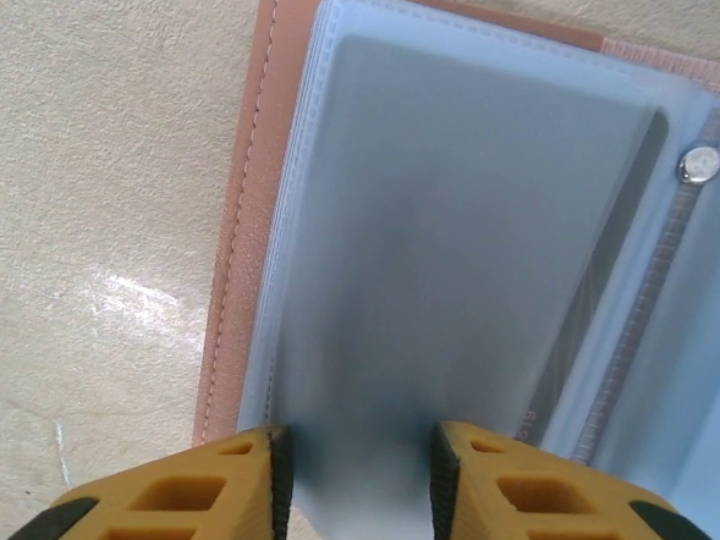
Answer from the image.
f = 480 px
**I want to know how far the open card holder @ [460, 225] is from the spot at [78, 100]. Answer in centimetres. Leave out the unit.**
7.9

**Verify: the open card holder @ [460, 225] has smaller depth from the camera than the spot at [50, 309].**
Yes.

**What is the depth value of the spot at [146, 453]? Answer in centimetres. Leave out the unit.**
11.2

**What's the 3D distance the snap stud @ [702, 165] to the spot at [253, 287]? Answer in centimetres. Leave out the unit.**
8.7

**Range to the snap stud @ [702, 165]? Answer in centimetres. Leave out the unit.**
8.6

